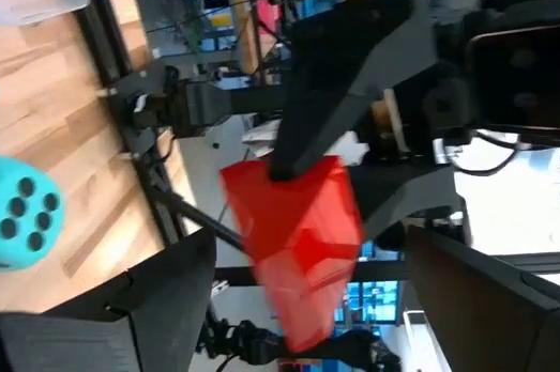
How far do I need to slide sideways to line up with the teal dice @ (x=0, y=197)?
Left 23.3 centimeters.
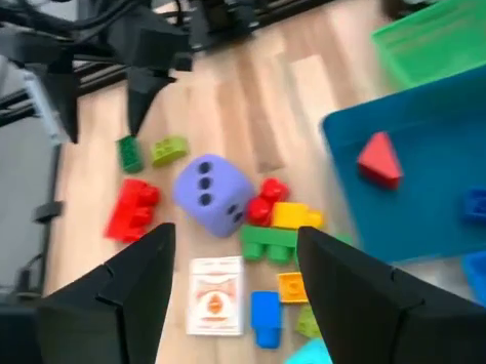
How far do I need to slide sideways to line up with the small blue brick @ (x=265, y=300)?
Right 5.6 centimeters.
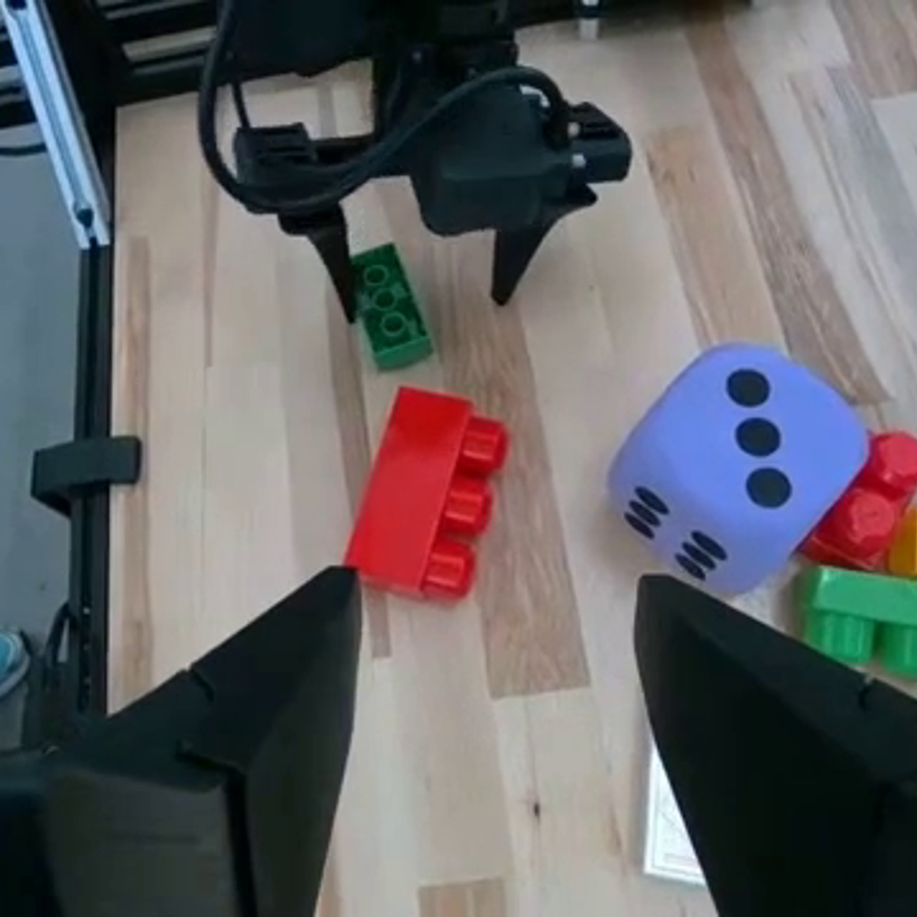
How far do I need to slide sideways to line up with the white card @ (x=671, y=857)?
Right 9.1 centimeters.
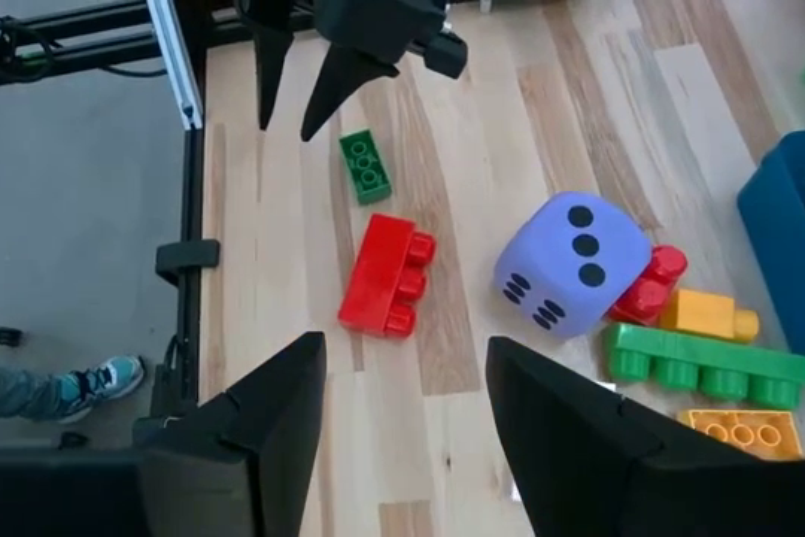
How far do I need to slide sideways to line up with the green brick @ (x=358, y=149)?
Left 1.3 centimeters.
